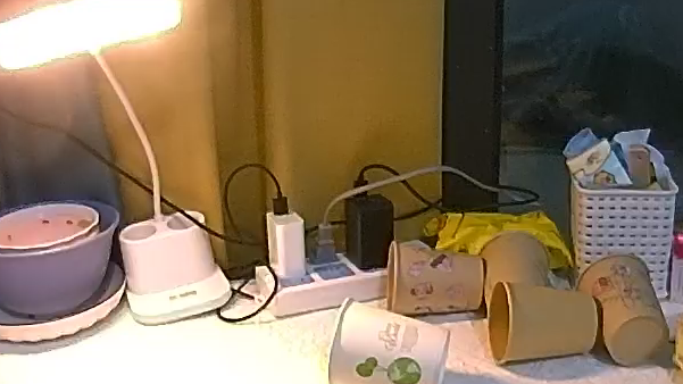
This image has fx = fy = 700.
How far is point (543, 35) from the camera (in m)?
0.761
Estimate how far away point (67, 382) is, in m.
0.550
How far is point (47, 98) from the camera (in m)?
0.665
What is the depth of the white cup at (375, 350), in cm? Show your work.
Actual span ≈ 8.8 cm
Opposite edges: (329, 347), (447, 357)
Span in pixels = sqrt((447 - 329)^2 + (357 - 347)^2) = 118 px
Depth = focal length * actual span / span in pixels = 700 * 8.8 / 118 = 52.2 cm
